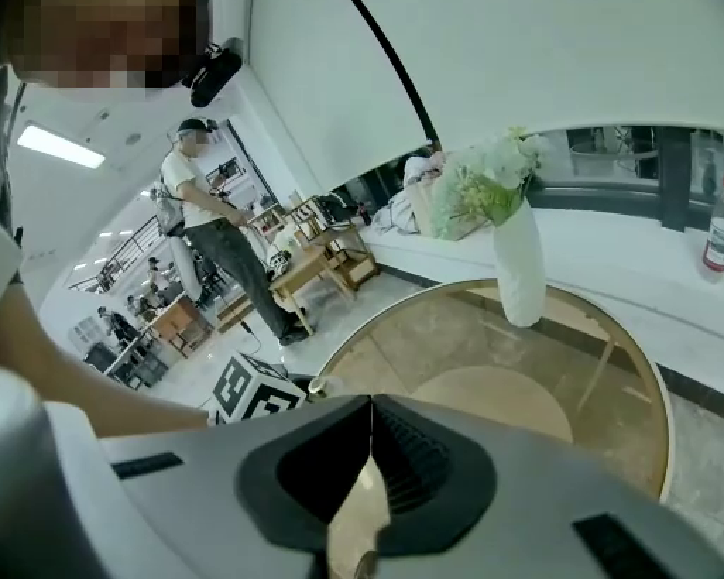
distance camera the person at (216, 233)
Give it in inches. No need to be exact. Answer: 46
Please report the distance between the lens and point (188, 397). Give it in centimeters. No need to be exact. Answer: 181
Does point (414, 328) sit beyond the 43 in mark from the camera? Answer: nope
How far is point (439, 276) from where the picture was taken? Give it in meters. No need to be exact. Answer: 1.08
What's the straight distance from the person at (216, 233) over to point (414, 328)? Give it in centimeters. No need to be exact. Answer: 129
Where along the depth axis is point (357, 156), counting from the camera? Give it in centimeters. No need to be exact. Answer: 132
